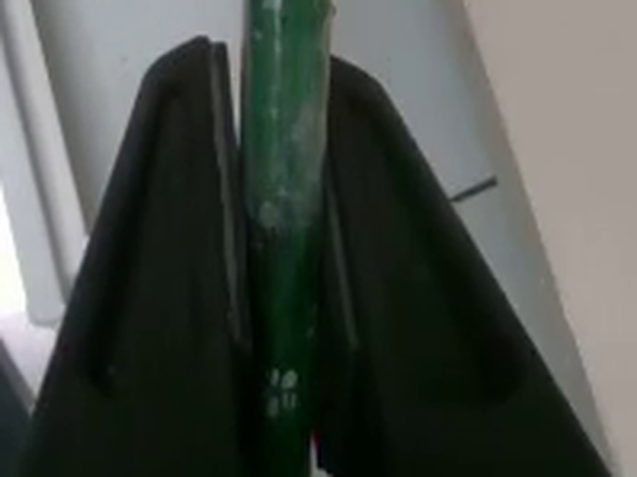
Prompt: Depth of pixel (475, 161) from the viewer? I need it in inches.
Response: 14.3 inches

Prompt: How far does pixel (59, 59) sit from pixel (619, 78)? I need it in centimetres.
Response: 43.7 centimetres

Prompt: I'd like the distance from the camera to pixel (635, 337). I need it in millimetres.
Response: 305 millimetres

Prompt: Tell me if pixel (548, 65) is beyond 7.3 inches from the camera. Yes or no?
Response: Yes

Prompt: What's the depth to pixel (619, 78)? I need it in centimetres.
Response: 31.5 centimetres

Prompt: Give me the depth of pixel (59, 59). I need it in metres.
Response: 0.663 metres

